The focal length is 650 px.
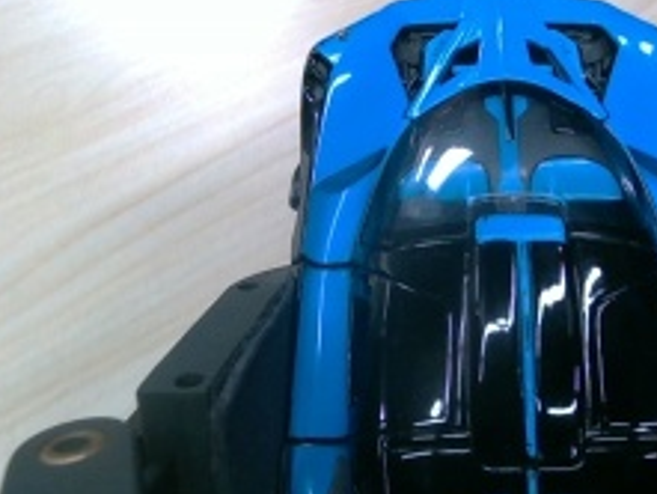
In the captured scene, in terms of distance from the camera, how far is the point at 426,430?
0.080 metres

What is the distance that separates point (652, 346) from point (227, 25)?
8.96 inches

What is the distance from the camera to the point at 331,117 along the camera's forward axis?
3.70 inches

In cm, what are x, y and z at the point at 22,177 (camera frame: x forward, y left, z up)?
(22.9, 9.7, 2.2)

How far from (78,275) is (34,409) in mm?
41

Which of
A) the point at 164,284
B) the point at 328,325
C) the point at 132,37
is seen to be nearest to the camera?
the point at 328,325

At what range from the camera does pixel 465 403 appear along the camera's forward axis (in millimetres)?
80

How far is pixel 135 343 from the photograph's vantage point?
0.198 meters

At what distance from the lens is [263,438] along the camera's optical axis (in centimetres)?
7.8

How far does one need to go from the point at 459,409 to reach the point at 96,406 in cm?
13.6

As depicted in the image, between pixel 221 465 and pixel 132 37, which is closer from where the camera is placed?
pixel 221 465

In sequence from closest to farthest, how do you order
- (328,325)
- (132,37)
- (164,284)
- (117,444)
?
(117,444) → (328,325) → (164,284) → (132,37)

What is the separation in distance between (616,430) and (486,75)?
0.053 meters

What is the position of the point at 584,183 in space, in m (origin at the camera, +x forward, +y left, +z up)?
(0.084, -0.035, 0.009)

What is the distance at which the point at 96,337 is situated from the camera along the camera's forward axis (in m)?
0.199

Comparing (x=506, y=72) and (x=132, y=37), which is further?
(x=132, y=37)

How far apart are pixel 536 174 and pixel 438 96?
0.061 feet

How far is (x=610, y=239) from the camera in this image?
0.265 feet

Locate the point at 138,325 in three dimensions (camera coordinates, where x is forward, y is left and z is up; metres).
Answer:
(0.201, 0.054, -0.023)

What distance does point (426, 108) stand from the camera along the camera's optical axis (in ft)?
0.304

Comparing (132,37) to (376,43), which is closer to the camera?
(376,43)

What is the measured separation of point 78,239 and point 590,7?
0.170 m

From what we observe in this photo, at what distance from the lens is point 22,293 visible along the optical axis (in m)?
0.208
